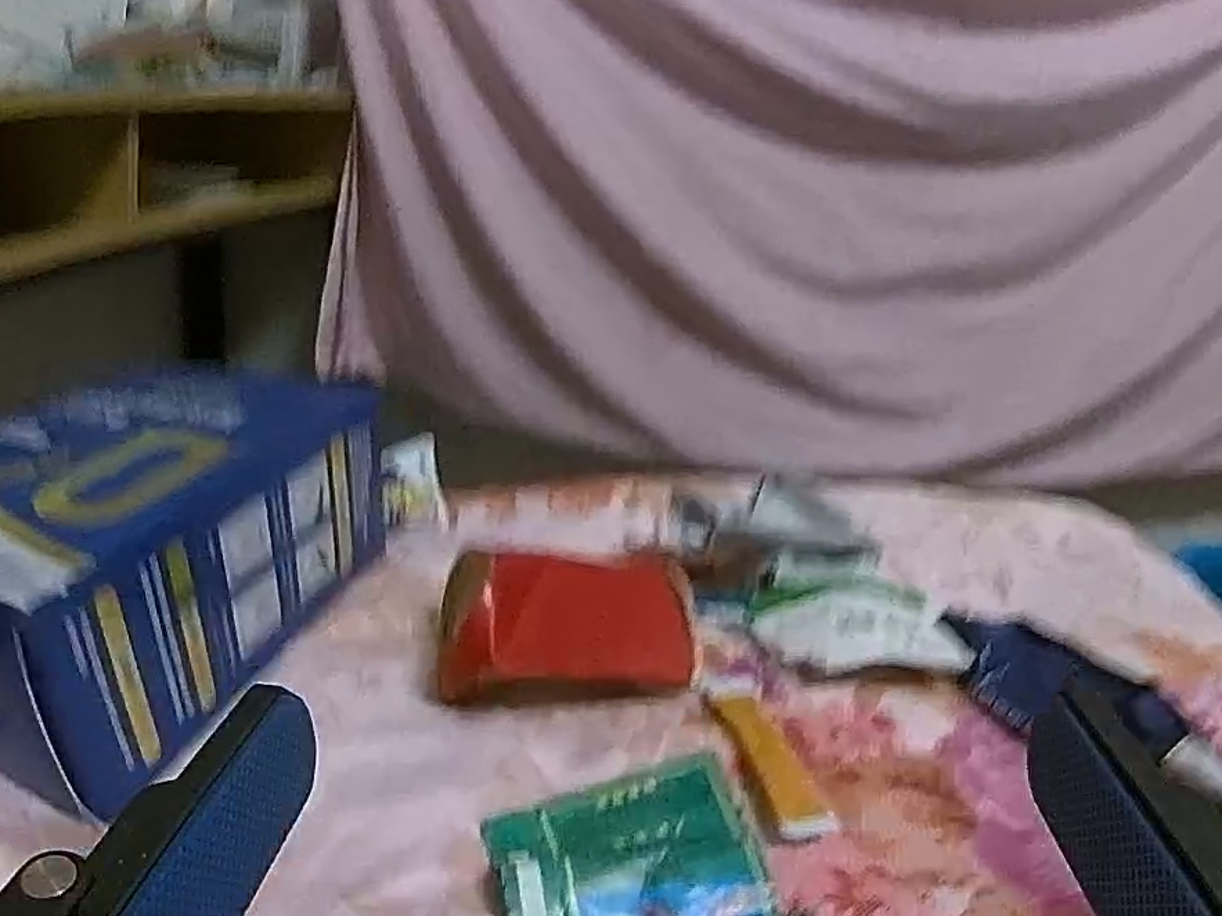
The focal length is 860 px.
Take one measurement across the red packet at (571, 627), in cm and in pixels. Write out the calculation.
Actual size ≈ 8.0 cm
Edge pixels: (440, 627), (692, 627)
Size in the image = 692 - 440 = 252 px
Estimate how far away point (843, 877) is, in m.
0.188
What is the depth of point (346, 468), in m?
0.305
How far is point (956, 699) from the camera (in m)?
0.269
